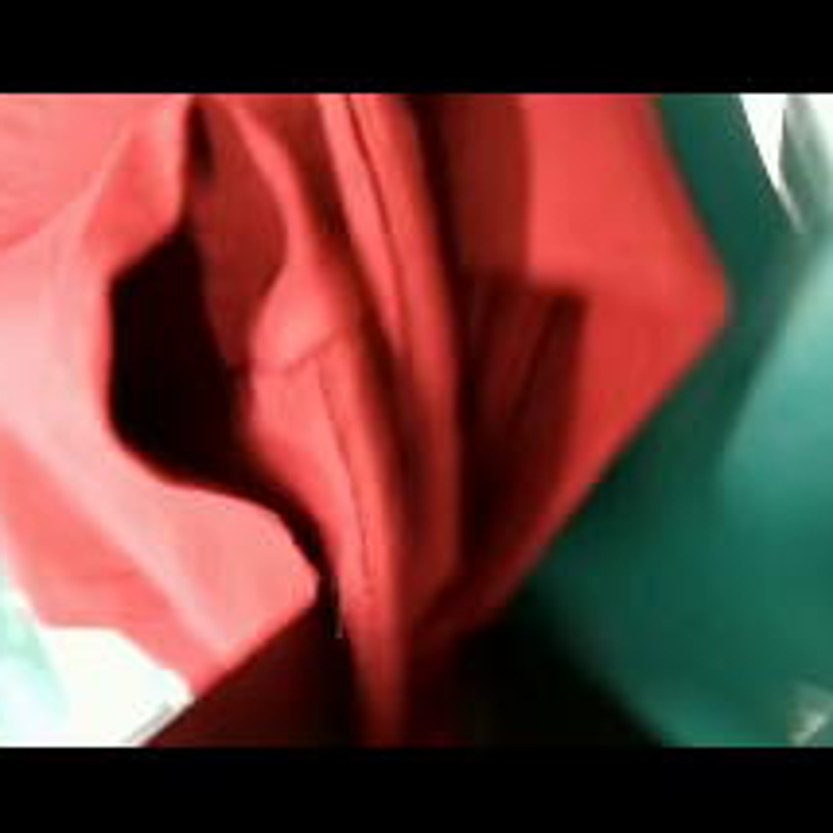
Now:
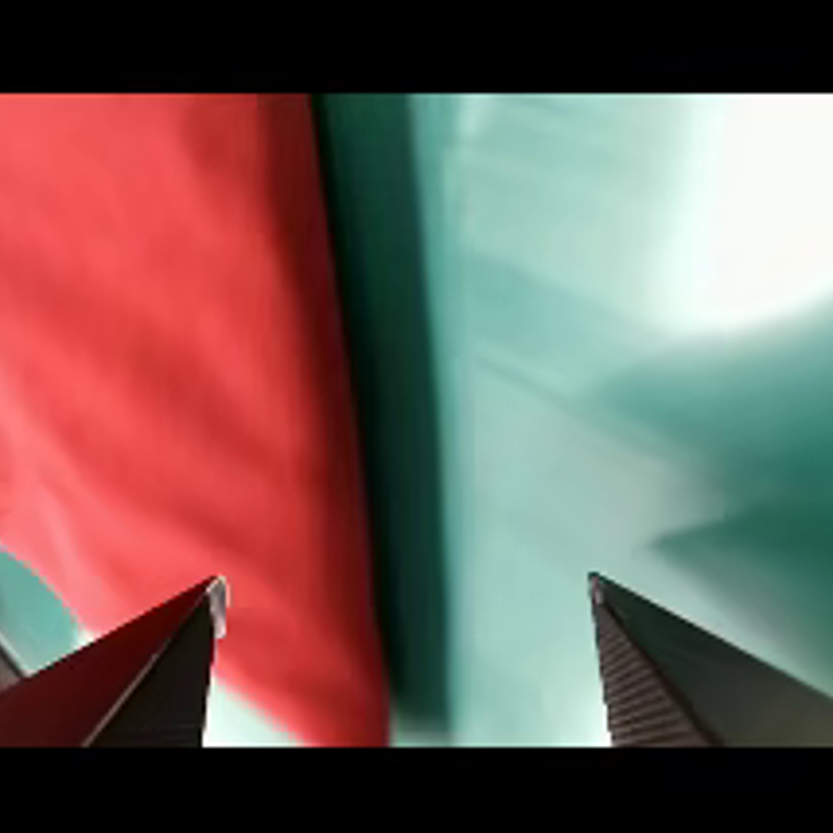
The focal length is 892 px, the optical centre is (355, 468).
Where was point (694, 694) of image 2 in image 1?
on the gripper
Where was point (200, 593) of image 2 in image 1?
on the gripper
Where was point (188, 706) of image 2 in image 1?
on the gripper
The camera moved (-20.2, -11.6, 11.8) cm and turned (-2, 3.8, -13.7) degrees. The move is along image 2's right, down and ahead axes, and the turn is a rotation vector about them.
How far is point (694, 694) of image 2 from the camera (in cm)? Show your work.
Same point in image 1: it moves with the camera, so can't triangulate
Depth by eye ~ 12.4 cm
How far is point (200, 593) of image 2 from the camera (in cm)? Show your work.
Same point in image 1: it moves with the camera, so can't triangulate
Depth by eye ~ 16.0 cm
